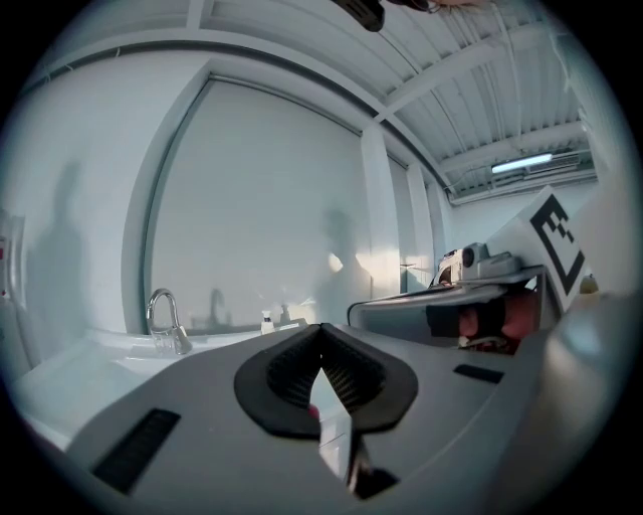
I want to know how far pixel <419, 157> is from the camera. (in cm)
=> 182.9
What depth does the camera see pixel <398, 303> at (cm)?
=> 8.1
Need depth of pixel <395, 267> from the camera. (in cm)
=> 118.9
